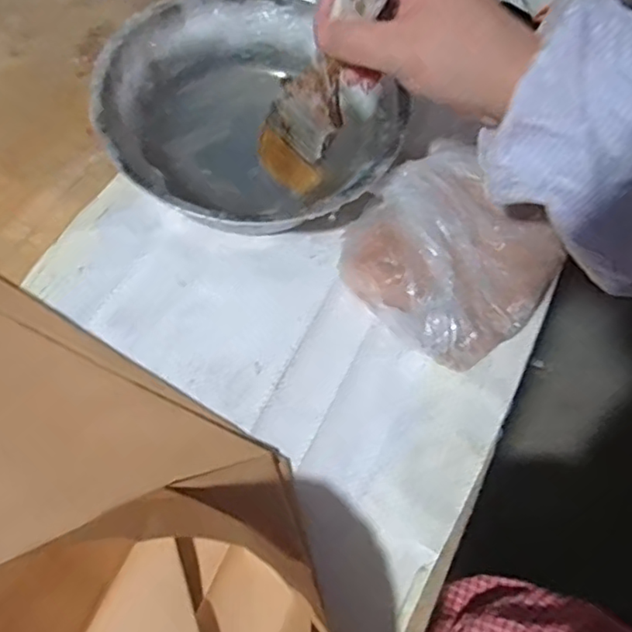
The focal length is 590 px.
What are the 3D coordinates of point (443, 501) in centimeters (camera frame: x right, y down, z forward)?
(8.4, 12.4, 40.0)

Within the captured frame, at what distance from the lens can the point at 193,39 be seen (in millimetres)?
495

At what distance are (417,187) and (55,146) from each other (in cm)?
30.3

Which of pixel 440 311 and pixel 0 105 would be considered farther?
pixel 0 105

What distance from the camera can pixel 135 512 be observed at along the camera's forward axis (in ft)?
1.055

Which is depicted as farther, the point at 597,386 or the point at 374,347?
the point at 597,386

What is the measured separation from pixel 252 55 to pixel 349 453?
0.345 metres

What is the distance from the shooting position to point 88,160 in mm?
480

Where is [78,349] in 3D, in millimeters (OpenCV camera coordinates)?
(-170, 24, 406)

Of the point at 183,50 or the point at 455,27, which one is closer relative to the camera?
the point at 455,27

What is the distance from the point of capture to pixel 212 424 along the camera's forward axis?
39.4cm

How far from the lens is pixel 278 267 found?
0.461 m

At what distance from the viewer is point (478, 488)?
41.0 cm

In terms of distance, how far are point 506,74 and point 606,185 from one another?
0.238ft

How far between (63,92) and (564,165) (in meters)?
0.423

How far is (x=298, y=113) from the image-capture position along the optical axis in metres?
0.367

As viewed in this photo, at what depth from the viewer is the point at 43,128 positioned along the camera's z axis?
492 mm

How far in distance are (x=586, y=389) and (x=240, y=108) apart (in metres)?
0.954

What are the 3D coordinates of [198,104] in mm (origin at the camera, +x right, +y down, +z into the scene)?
(-99, -178, 492)

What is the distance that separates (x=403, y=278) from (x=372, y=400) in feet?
0.290

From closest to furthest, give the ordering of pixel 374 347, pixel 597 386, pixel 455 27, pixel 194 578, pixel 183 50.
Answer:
1. pixel 455 27
2. pixel 194 578
3. pixel 374 347
4. pixel 183 50
5. pixel 597 386

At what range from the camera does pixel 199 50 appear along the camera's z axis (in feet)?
1.633

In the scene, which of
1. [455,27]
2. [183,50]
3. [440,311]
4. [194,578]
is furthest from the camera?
[183,50]
